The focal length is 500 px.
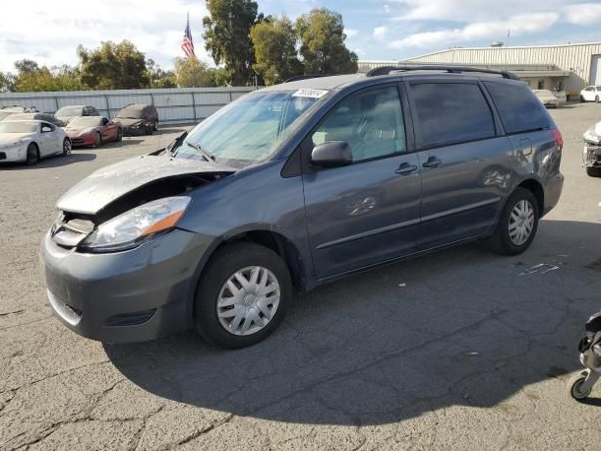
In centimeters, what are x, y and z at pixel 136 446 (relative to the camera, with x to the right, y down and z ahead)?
(-84, 112, 254)

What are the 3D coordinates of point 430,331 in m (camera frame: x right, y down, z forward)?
(0.96, 0.78, 3.67)

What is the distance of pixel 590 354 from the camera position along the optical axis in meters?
2.56

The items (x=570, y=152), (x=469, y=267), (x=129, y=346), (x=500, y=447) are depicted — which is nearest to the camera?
(x=500, y=447)

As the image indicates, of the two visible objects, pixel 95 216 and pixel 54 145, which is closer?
pixel 95 216

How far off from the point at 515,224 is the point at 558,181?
852mm

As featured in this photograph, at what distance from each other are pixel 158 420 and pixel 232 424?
1.36 feet

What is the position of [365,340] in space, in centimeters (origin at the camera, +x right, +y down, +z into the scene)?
(47, 82, 357)

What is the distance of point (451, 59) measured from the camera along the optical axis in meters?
65.9

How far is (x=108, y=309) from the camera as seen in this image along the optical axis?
300 centimetres

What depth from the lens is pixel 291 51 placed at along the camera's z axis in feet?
150

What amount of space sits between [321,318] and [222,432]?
1.48 m

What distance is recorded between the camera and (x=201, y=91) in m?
36.7

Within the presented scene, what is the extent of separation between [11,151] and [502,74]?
1368 centimetres

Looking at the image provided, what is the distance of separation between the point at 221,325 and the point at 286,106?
184cm

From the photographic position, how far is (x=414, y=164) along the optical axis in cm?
418

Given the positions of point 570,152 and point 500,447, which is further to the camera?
point 570,152

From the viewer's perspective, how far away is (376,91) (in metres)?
4.11

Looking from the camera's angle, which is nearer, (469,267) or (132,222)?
(132,222)

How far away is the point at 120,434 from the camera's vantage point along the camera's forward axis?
8.63ft

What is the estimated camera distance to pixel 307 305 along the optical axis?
4191mm

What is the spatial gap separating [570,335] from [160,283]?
2863 mm

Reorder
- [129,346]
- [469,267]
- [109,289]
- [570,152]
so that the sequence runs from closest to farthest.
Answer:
[109,289] < [129,346] < [469,267] < [570,152]
